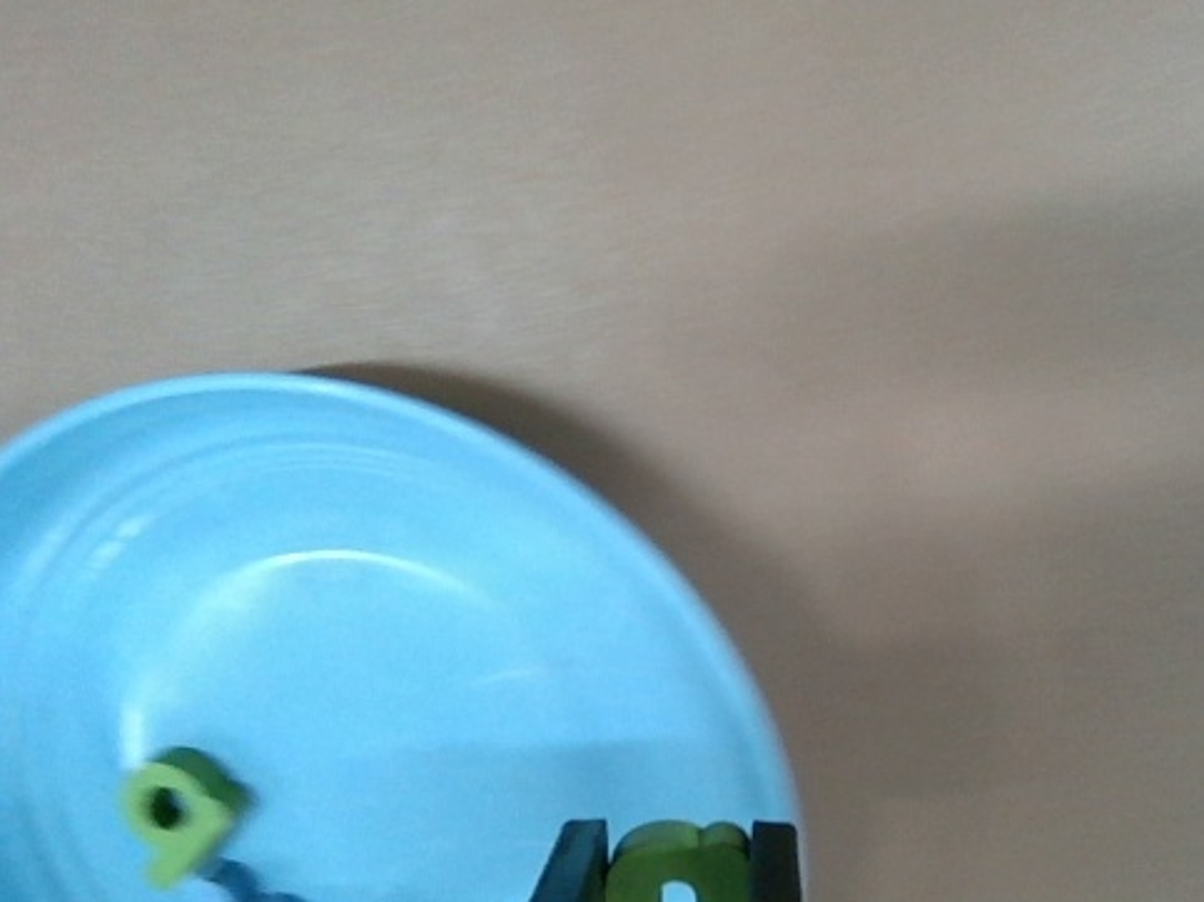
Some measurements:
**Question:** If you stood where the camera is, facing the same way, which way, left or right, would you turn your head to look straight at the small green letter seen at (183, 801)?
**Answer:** left

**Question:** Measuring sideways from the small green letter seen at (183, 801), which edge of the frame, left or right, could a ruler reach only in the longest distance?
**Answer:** right

